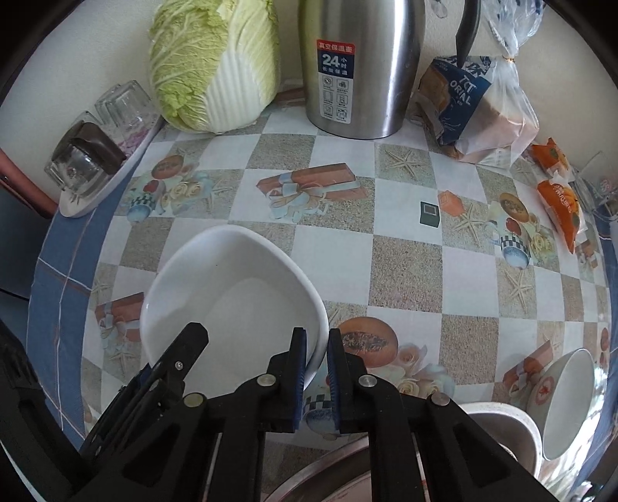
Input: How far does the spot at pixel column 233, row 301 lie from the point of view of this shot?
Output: approximately 17.7 cm
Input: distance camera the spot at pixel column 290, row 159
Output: approximately 22.6 cm
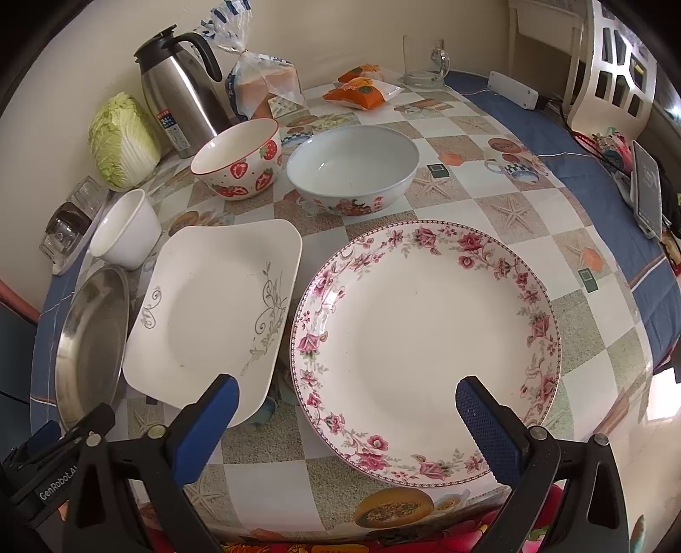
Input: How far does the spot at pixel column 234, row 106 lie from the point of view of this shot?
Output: approximately 32.0 cm
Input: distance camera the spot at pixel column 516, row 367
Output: approximately 14.7 cm
